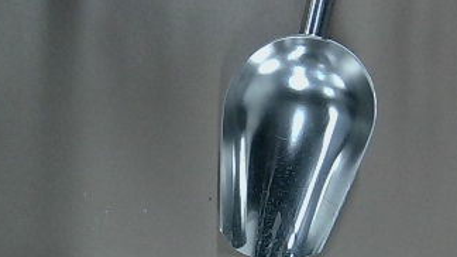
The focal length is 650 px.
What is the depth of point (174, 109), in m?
0.46
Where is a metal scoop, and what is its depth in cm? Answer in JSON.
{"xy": [298, 117], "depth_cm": 42.3}
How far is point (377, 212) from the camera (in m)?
0.45
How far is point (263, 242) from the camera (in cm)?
43.9
